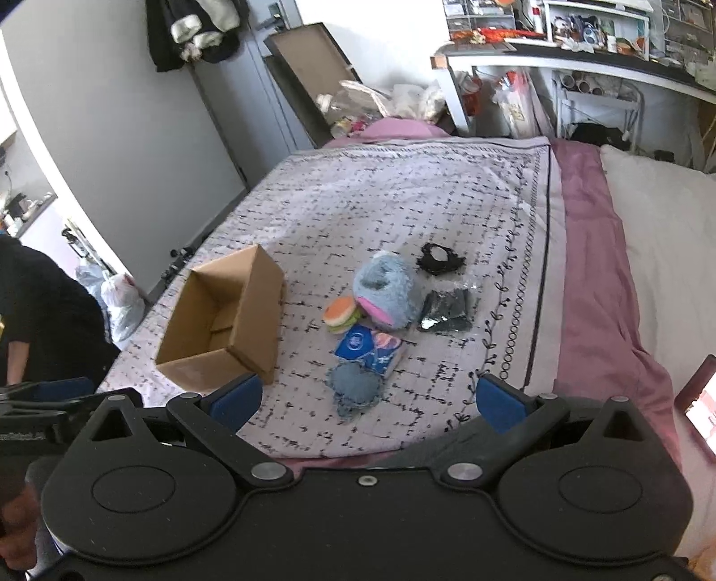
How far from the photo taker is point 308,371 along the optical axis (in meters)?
0.42

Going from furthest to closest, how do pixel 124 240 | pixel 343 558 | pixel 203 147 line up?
pixel 203 147 → pixel 124 240 → pixel 343 558

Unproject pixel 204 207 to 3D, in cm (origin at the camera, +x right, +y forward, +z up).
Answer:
(-93.2, 170.6, 49.5)

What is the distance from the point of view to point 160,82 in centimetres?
122.2

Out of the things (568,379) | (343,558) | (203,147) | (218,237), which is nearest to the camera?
(343,558)

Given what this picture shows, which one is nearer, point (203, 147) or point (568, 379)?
point (568, 379)

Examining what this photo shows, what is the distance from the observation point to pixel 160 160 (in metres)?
1.38

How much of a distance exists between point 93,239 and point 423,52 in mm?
1700

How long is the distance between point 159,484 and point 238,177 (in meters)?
2.13

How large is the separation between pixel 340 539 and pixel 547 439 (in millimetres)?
55

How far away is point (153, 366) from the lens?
20.66 inches

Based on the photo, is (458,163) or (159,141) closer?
(458,163)

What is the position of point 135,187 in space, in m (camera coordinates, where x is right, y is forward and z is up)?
(-1.139, 1.290, 0.526)

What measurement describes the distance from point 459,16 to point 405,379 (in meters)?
1.06

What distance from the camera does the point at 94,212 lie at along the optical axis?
1.12 m

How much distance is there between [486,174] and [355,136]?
0.51 meters

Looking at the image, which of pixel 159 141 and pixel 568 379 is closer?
pixel 568 379

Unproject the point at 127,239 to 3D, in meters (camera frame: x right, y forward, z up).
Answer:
(-1.171, 1.312, 0.268)

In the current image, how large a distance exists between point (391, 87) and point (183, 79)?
45.82 inches

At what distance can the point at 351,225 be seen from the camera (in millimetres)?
614

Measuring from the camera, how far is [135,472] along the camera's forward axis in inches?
1.82

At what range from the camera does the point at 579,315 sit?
0.36m

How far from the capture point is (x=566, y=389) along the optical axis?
305 millimetres
